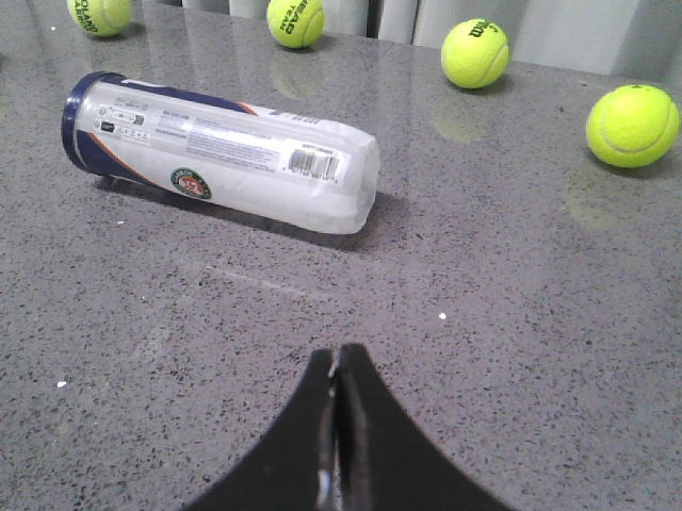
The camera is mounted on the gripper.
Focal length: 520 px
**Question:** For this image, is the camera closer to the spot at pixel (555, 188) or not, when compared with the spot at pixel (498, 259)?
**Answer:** no

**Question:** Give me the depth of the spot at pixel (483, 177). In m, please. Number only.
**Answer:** 0.428

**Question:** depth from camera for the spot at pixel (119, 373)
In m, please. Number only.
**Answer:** 0.276

